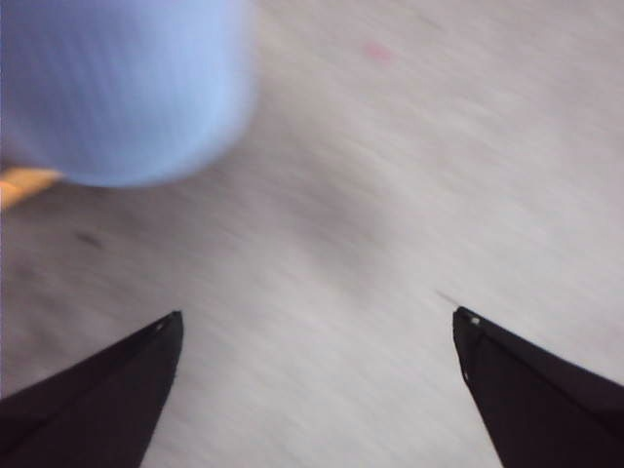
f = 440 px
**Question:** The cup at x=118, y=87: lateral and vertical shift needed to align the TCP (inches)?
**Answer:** Left 1.8 in, up 2.7 in

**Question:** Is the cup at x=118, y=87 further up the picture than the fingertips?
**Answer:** Yes

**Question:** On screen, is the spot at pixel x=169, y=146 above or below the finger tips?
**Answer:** Above

